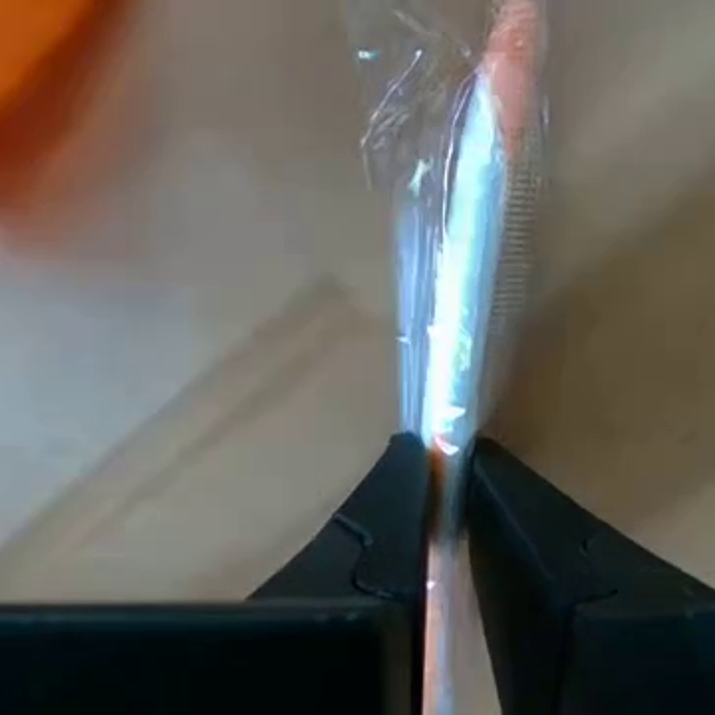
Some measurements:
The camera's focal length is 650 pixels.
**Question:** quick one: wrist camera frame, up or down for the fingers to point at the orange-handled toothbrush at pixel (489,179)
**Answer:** up

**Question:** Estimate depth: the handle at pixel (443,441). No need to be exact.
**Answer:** 4 in

